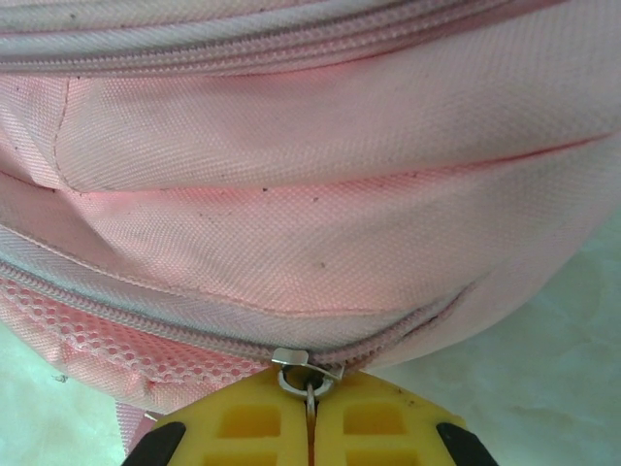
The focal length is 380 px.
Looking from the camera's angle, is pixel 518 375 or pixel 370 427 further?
pixel 518 375

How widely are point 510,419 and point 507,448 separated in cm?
1.0

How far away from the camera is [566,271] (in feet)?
0.486

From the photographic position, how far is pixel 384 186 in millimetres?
83

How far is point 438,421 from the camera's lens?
0.064 metres

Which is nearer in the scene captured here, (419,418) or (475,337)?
(419,418)

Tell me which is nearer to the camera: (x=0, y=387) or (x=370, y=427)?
(x=370, y=427)

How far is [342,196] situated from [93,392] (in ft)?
0.485

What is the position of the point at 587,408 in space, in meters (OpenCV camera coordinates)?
(0.102, 0.063, 0.139)

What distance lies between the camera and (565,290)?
0.147 meters

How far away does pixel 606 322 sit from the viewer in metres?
0.143

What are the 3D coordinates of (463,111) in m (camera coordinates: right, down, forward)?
(0.030, -0.025, 0.075)

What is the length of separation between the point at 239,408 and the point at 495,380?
114mm

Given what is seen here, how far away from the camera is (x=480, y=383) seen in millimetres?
145

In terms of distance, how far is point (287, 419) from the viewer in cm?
6.7

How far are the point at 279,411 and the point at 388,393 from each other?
0.021m

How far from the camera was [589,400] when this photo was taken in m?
0.139

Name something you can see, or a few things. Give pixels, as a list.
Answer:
- student bag (320, 165)
